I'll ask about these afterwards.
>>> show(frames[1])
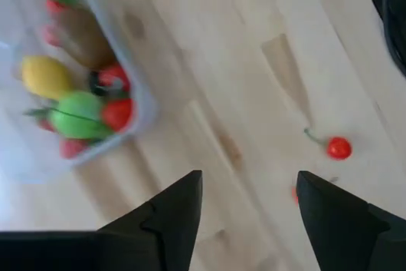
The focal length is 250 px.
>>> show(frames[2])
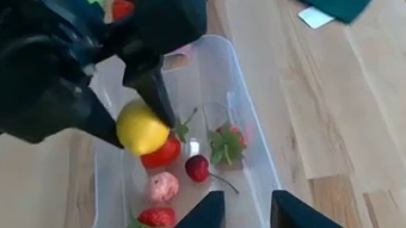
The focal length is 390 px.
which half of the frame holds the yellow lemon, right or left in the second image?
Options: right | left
left

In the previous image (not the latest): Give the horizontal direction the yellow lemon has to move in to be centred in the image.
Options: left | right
right

